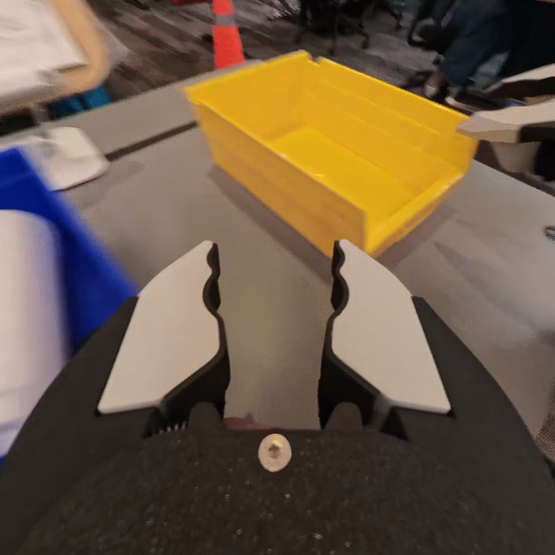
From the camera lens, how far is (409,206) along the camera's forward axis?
0.951 ft

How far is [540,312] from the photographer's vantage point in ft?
0.927

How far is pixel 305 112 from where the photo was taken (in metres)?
0.453

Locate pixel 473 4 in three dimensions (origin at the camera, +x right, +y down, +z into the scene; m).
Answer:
(0.922, -1.285, 1.209)

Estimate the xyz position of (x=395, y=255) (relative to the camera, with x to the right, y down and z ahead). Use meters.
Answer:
(0.139, -0.027, 0.321)

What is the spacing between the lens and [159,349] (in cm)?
7.4

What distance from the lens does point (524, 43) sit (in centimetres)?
128.8

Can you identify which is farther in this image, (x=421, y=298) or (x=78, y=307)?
(x=78, y=307)

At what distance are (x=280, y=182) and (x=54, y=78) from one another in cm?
26.3

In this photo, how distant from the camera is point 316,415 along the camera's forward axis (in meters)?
0.232

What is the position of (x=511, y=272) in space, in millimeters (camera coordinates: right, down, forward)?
(265, -7, 309)

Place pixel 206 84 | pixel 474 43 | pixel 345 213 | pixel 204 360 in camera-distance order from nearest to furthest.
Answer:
pixel 204 360 → pixel 345 213 → pixel 206 84 → pixel 474 43

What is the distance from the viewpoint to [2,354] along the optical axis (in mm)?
188

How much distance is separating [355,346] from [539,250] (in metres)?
0.391

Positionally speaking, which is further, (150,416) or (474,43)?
(474,43)

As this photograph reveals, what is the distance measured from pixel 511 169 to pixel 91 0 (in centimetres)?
508.5

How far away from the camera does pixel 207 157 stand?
42.1 cm

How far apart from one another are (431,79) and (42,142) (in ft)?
6.324

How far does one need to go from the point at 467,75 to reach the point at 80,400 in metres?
1.995

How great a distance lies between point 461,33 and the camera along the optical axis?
1.280m

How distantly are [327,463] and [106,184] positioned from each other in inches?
17.76

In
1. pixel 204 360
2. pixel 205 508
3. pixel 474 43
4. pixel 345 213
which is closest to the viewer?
pixel 205 508

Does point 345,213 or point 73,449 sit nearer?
point 73,449
